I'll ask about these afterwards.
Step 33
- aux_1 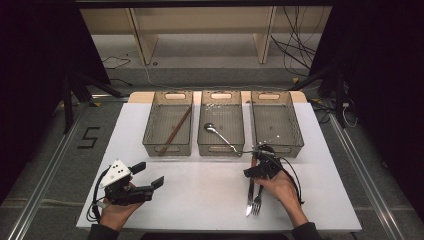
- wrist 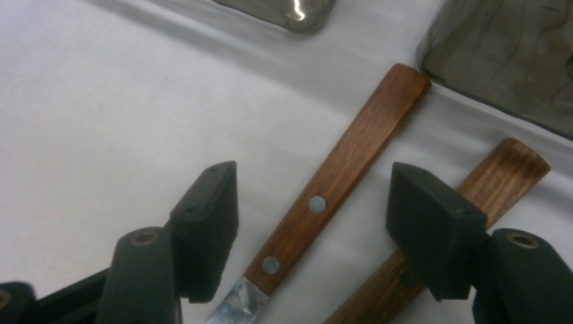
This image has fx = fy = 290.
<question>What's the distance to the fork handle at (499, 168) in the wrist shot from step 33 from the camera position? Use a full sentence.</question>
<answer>The depth at the fork handle at (499, 168) in the wrist shot from step 33 is 10.1 cm.</answer>
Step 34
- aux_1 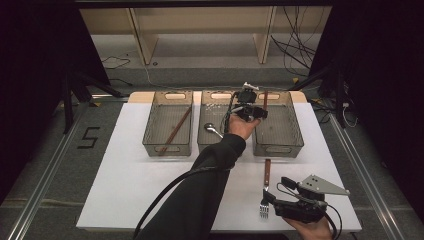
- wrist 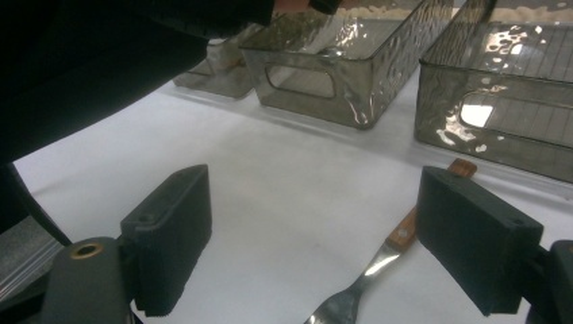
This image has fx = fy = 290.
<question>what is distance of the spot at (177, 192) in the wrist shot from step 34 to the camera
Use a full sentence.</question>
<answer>The distance between the camera and the spot at (177, 192) in the wrist shot from step 34 comes out to 7.8 cm.</answer>
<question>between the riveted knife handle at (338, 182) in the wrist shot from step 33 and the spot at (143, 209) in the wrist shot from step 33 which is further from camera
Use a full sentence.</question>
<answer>In terms of distance to the camera, between the riveted knife handle at (338, 182) in the wrist shot from step 33 and the spot at (143, 209) in the wrist shot from step 33 the larger belongs to the spot at (143, 209) in the wrist shot from step 33.</answer>
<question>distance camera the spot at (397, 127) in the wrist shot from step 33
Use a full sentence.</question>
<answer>The depth at the spot at (397, 127) in the wrist shot from step 33 is 10.6 cm.</answer>
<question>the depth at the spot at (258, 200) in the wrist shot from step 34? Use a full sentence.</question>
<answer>Measured from the camera, the spot at (258, 200) in the wrist shot from step 34 is 25.9 cm away.</answer>
